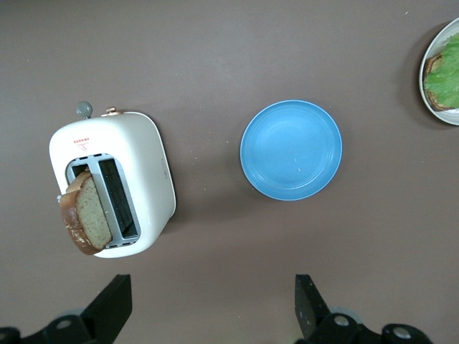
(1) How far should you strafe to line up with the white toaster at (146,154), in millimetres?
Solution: 128 mm to the left
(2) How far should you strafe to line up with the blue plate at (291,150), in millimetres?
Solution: 128 mm to the right
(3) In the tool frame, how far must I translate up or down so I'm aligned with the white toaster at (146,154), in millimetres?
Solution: 70 mm up
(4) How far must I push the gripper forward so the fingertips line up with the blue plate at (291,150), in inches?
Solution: 15.7 in
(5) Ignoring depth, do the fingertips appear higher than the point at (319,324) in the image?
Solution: yes
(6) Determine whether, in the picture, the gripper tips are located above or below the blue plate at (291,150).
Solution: below
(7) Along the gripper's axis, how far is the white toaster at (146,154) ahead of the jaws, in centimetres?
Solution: 29.2 cm
